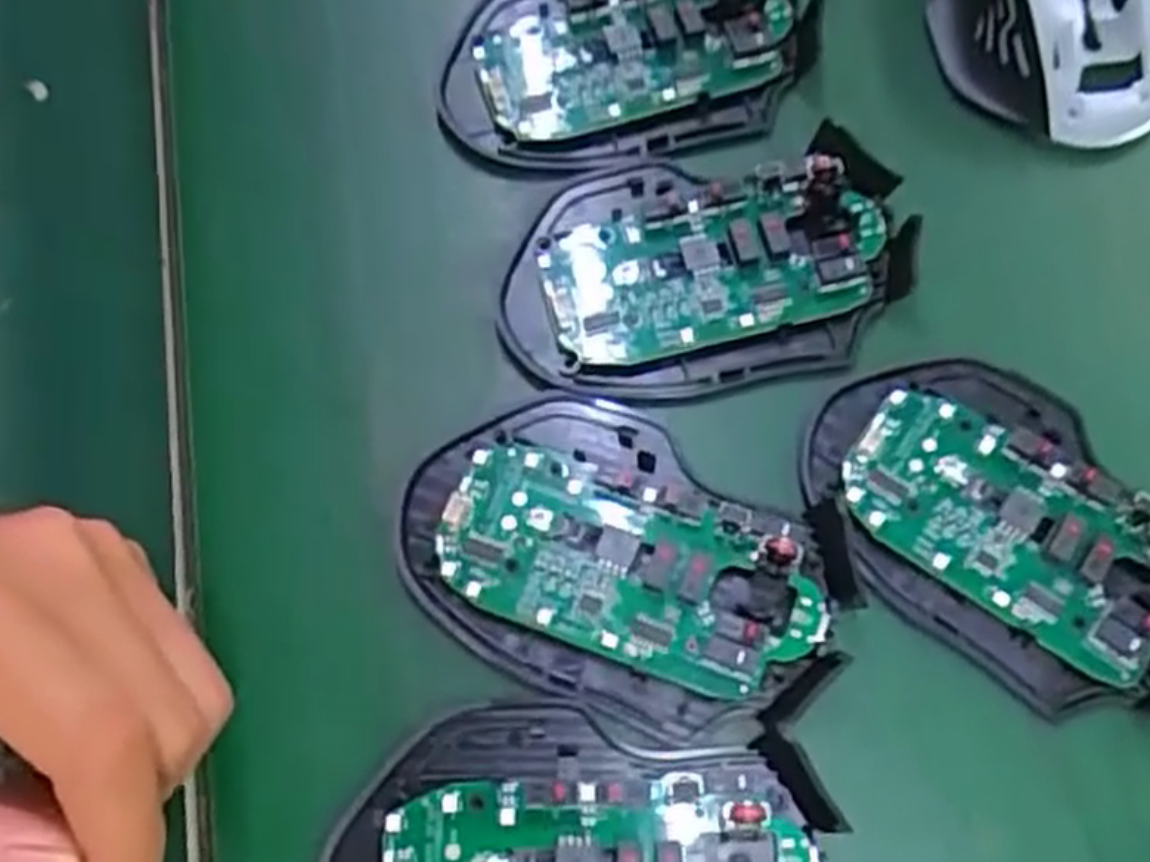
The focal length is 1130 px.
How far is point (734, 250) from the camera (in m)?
0.306
